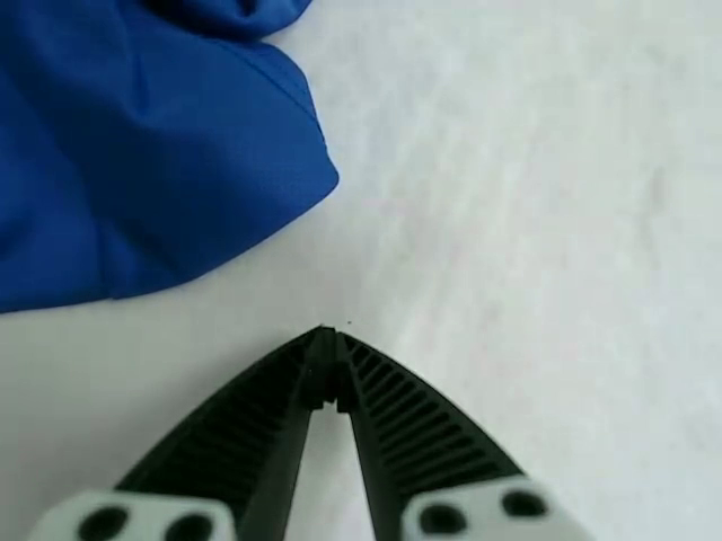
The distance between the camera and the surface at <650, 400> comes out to 12.7 centimeters.
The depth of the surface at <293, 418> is 9.9 centimeters.
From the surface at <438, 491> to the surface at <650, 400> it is 7.7 centimeters.
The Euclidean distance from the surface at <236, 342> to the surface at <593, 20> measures 12.9 centimeters.
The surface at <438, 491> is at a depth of 7.8 centimeters.
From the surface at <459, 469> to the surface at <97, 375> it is 11.0 centimeters.
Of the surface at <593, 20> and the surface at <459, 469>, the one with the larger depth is the surface at <593, 20>.
